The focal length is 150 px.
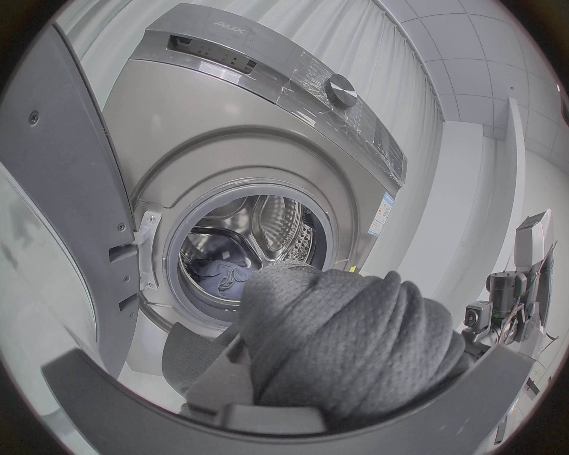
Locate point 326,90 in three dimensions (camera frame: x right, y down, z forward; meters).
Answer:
(0.063, -0.201, 0.176)

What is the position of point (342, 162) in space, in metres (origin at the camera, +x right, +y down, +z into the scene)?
(0.100, -0.110, 0.243)

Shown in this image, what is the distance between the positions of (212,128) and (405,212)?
1.832 m

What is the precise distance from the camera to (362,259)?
385 mm

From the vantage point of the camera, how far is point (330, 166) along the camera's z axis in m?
0.245

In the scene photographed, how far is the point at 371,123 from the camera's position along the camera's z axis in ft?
0.778

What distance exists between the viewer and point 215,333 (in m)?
0.281

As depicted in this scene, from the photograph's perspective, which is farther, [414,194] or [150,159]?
[414,194]

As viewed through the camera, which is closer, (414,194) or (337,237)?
(337,237)

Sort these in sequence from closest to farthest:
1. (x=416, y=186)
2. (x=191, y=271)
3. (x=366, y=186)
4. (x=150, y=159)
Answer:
(x=150, y=159), (x=366, y=186), (x=191, y=271), (x=416, y=186)

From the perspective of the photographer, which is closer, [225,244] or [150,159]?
[150,159]

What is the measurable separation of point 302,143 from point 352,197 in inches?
5.89

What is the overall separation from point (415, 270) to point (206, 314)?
8.408ft

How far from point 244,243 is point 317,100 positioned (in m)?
0.483

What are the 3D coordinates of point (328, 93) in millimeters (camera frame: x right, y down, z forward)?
(66, -196, 177)

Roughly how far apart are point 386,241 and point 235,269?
1475mm

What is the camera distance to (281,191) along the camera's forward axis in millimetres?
223

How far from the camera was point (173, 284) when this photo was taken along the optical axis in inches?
8.07

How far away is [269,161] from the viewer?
0.208 metres

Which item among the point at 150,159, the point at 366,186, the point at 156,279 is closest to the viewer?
the point at 150,159

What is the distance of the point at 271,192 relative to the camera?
218 millimetres

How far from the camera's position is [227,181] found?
19.2 cm

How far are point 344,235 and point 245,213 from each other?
323mm
